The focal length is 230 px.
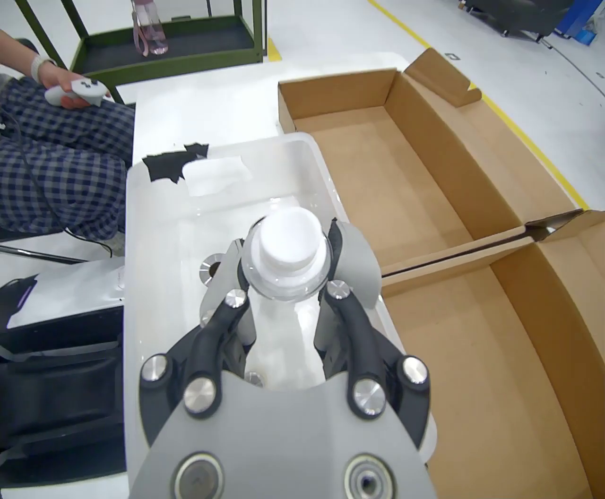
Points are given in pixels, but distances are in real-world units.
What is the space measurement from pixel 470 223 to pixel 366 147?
0.196 m

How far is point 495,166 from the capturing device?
0.974 ft

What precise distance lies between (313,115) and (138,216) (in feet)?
1.093

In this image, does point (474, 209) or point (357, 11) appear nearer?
point (474, 209)

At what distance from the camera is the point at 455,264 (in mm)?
220

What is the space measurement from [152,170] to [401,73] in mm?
413

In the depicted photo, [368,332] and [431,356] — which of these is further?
[431,356]

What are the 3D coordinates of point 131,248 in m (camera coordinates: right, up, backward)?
(-0.137, -0.006, -0.189)

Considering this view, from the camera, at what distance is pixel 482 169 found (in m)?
0.275

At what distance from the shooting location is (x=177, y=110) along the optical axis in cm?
41.1

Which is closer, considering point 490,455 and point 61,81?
point 490,455

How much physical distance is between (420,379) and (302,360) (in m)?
0.200

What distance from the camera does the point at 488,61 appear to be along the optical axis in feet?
6.345

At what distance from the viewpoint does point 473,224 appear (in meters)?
0.297

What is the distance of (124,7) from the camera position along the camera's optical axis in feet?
6.461

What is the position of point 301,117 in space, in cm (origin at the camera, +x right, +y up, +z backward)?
(1.4, 22.2, -40.0)

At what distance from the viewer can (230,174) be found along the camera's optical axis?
26.7cm

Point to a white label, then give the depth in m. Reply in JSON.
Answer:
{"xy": [215, 176], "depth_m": 0.263}
